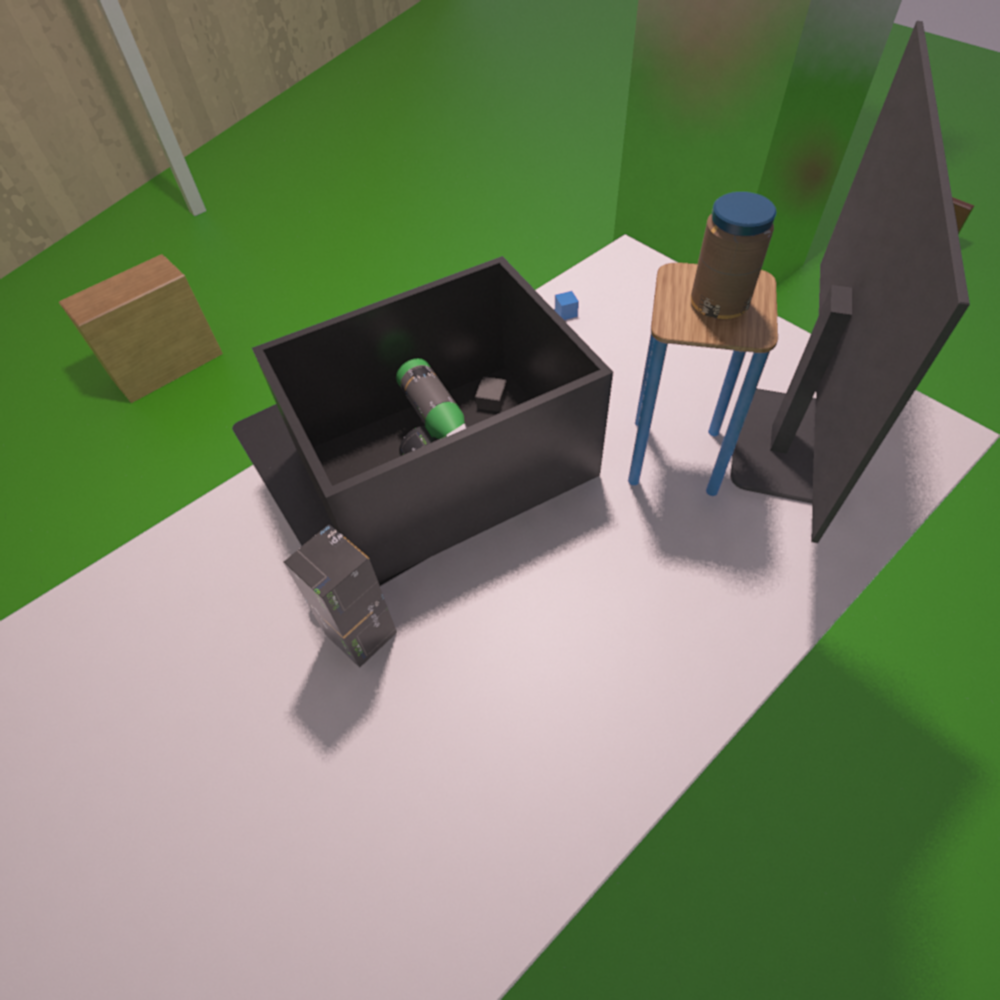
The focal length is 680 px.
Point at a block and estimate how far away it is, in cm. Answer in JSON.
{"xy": [491, 394], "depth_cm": 112.9}
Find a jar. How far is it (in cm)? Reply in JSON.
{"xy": [732, 254], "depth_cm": 74.2}
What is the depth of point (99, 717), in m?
0.86
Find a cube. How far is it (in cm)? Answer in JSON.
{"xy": [566, 305], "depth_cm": 125.7}
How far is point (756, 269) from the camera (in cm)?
76.3
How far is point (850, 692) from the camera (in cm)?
173.4
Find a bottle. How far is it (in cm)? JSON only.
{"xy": [429, 398], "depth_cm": 100.1}
